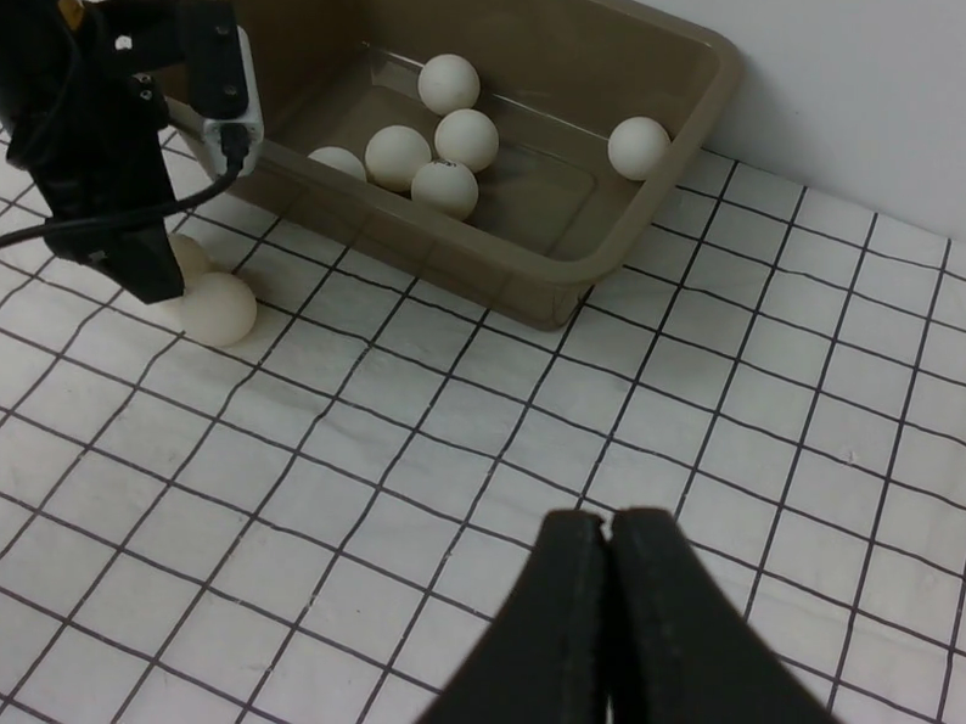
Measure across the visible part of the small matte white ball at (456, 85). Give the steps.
Real span ≈ 3.9 cm
Edges: (419, 85), (479, 85)
Span in pixels = 479 − 419 = 60 px
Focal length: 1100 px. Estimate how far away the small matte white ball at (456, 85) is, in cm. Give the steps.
Depth = focal length × real span / span in pixels = 1100 × 3.9 / 60 = 71.5 cm
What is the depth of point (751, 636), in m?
0.089
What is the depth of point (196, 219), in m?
0.664
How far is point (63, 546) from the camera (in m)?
0.531
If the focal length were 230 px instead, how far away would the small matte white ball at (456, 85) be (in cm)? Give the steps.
Depth = focal length × real span / span in pixels = 230 × 3.9 / 60 = 14.9 cm
